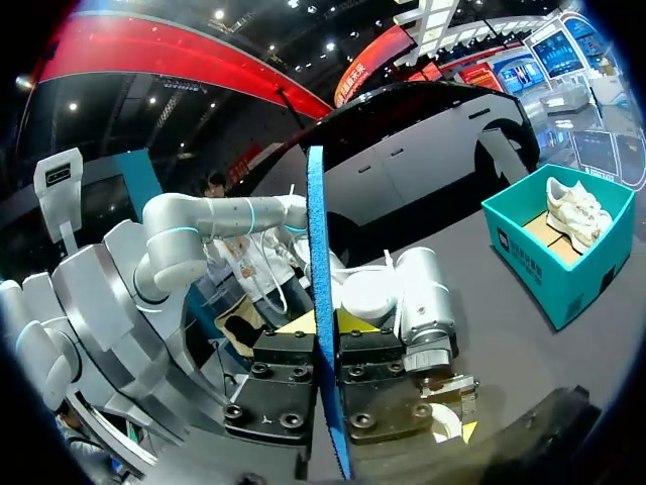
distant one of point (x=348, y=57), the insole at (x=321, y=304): point (x=348, y=57)
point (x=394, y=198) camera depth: 2.4 metres
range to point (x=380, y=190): 2.5 metres
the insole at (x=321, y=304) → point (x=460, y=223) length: 0.8 metres
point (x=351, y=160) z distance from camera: 2.4 metres
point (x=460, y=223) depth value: 0.7 metres
